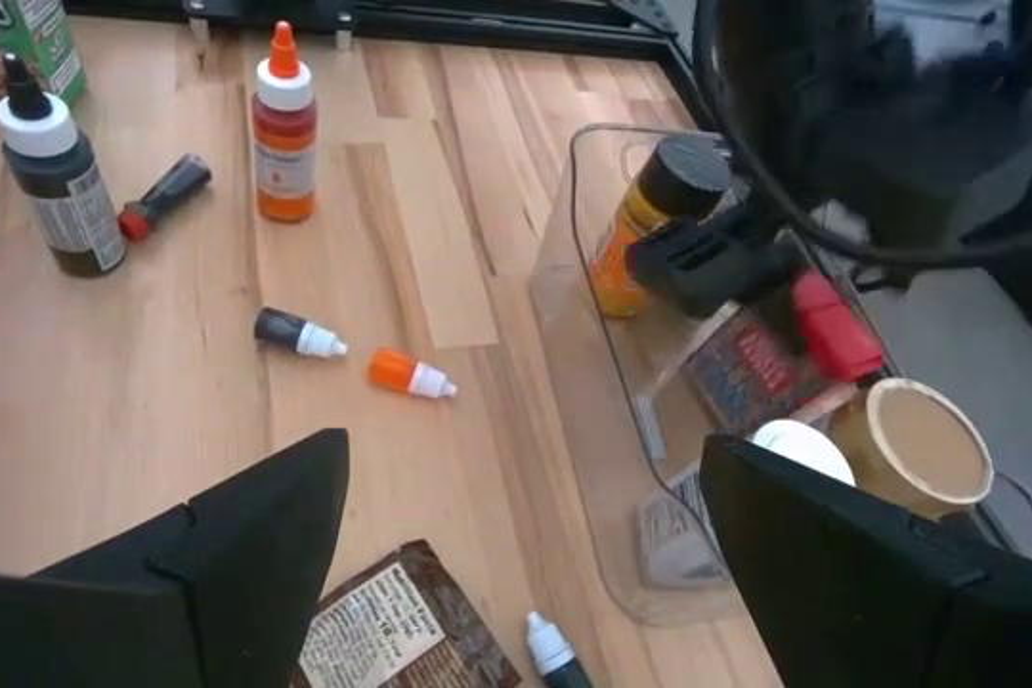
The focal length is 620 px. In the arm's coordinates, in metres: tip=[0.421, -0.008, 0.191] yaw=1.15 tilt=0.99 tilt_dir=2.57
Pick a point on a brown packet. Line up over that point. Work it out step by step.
Brown packet: pixel (400, 637)
Going straight down, the gripper lands at: (402, 649)
Error right in the image ≈ -0.001 m
Error up in the image ≈ 0.005 m
Image right, in the arm's axes = (cos(yaw), sin(yaw)) = (cos(1.15), sin(1.15)) = (0.408, 0.913)
Image up, in the arm's axes = (-sin(yaw), cos(yaw)) = (-0.913, 0.408)
Move = error right × image right + error up × image up = -0.001 × (0.408, 0.913) + 0.005 × (-0.913, 0.408) = (-0.005, 0.001) m
Goal = tip + move = (0.421, -0.008) + (-0.005, 0.001) = (0.416, -0.007) m
Length of the move = √((-0.005)² + 0.001²) = 0.005 m
Already lined up (within 0.02 m)? 0.005 < 0.02, so yes
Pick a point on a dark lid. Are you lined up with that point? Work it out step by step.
Dark lid: pixel (685, 172)
Going straight down, the gripper lands at: (402, 649)
Error right in the image ≈ 0.117 m
Error up in the image ≈ 0.209 m
Image right, in the arm's axes = (cos(yaw), sin(yaw)) = (cos(1.15), sin(1.15)) = (0.408, 0.913)
Image up, in the arm's axes = (-sin(yaw), cos(yaw)) = (-0.913, 0.408)
Move = error right × image right + error up × image up = 0.117 × (0.408, 0.913) + 0.209 × (-0.913, 0.408) = (-0.143, 0.192) m
Goal = tip + move = (0.421, -0.008) + (-0.143, 0.192) = (0.278, 0.184) m
Length of the move = √((-0.143)² + 0.192²) = 0.239 m
Lined up (within 0.02 m)? 0.239 ≥ 0.02, so no
